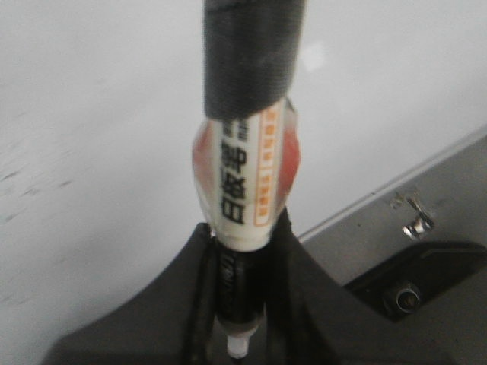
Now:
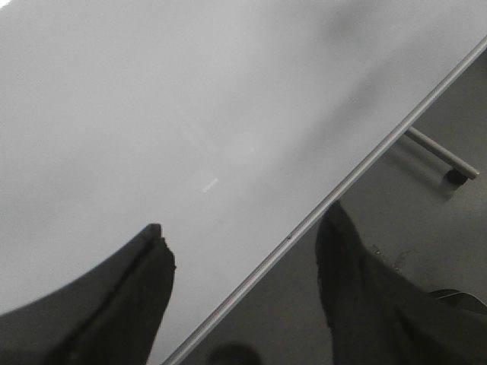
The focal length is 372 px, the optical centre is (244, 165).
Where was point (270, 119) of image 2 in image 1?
[413, 65]
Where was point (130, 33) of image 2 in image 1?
out of view
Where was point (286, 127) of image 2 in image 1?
[424, 78]
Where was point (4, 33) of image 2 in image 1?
out of view
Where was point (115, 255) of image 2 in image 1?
on the gripper
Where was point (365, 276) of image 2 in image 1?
on the gripper
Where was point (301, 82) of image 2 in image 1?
[465, 26]
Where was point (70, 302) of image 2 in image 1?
on the gripper
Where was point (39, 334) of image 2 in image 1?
on the gripper
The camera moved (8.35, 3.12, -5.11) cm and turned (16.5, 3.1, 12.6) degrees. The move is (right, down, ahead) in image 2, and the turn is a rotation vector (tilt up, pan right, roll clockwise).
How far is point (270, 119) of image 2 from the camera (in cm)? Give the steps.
In image 1: (413, 65)
Lens distortion: small
Corrected for the turn = (413, 65) rotated by (-16.5, -3.1, -12.6) degrees = (370, 145)
Disparity in x = 370 - 270 = 100 px
Pixels from centre = 370 - 244 = 126 px
Depth = (focal length * move right - pixels from centre * move ahead) / disparity = (372 * 8.35 - 126 * (-5.11)) / 100 = (3106.2 - (-643.86)) / 100 = 3750.06 / 100 = 37.5 cm
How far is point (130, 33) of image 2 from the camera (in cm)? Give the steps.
In image 1: out of view, so can't triangulate
Depth: about 28.6 cm
